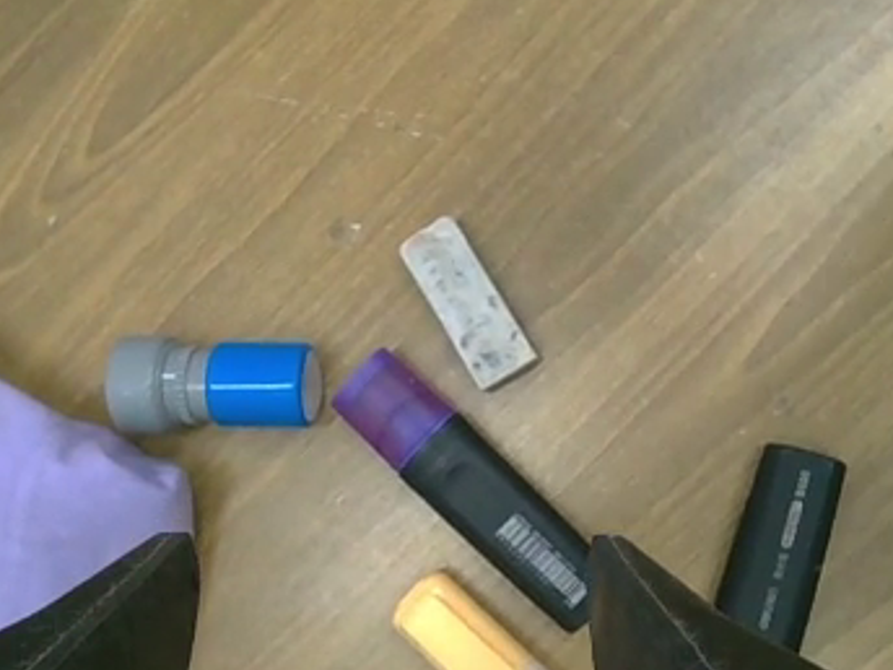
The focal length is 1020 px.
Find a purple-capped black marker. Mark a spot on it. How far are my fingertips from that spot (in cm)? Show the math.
Where the fingertips would meet: pixel (388, 556), depth ≈ 14.9 cm
Purple-capped black marker: pixel (440, 455), depth ≈ 31.4 cm
Ahead = object depth - fingertip depth = 31.4 - 14.9 = 16.5 cm
Right of the fingertips ≈ 0.9 cm
Down from the fingertips ≈ -1.0 cm
Total distance = √(ahead² + right² + down²) = √(16.5² + 0.9² + (-1.0)²) = 16.6 cm
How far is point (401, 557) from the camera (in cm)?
33.2
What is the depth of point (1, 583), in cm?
31.9
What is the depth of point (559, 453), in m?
0.323
